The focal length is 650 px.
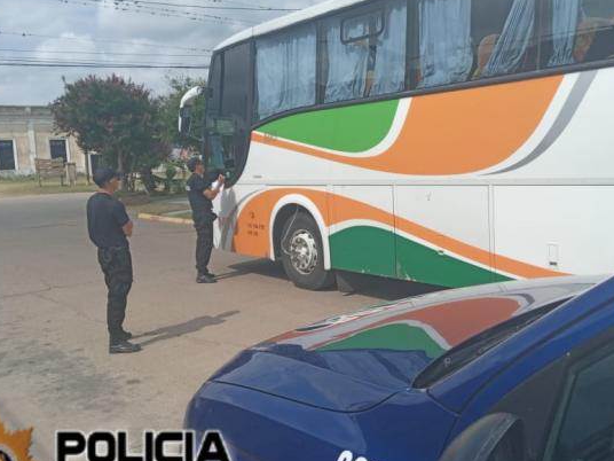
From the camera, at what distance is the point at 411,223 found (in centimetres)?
718

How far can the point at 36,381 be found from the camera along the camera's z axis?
5800 mm

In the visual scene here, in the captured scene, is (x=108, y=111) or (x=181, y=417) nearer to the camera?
(x=181, y=417)

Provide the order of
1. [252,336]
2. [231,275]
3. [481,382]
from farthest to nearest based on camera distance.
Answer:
[231,275]
[252,336]
[481,382]

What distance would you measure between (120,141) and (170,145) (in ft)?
6.52

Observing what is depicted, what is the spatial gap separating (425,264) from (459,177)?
1.08 meters

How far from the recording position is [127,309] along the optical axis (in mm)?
8377

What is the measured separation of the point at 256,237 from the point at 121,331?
11.2 feet

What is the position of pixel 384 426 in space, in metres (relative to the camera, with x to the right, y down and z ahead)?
(0.20, 0.52, 1.69)

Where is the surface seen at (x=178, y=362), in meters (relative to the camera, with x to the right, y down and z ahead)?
(-1.20, 1.24, 6.12)

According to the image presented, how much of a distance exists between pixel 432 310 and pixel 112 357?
456 cm

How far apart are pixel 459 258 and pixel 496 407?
5.32 m

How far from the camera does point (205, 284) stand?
32.4 ft

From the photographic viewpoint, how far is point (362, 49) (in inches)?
301

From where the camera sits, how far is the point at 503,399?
4.88 feet

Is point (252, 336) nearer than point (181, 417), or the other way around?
point (181, 417)

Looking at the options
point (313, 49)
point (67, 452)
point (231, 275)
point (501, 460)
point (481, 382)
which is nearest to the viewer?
point (501, 460)

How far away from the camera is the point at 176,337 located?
6.98 metres

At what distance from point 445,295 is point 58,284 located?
8505mm

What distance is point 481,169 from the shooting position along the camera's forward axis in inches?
250

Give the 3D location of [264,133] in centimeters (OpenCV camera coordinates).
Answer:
(-60, -137, 926)

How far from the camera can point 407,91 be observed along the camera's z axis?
707cm

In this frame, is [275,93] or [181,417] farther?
[275,93]
